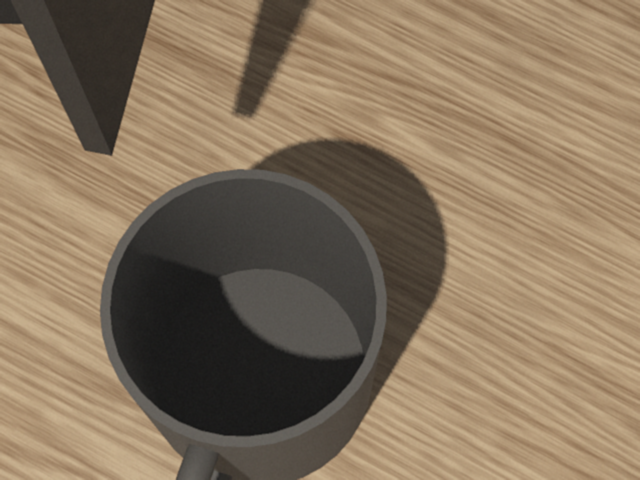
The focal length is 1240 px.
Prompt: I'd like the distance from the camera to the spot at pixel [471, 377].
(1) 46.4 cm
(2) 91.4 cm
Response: 1

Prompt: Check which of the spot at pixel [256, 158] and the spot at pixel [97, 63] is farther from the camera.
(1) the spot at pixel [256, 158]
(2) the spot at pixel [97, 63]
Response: 1

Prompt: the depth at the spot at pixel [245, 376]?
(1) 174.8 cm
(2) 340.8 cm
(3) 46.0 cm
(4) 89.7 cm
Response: 3

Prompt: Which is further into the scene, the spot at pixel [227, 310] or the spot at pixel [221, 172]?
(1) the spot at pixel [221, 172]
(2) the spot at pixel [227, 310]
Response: 2

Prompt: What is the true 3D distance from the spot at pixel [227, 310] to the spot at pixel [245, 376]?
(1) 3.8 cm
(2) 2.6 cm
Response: 2

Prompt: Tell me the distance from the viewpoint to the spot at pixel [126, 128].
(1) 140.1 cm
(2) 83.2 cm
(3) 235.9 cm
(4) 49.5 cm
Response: 4

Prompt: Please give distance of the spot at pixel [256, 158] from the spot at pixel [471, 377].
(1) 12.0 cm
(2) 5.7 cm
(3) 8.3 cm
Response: 1

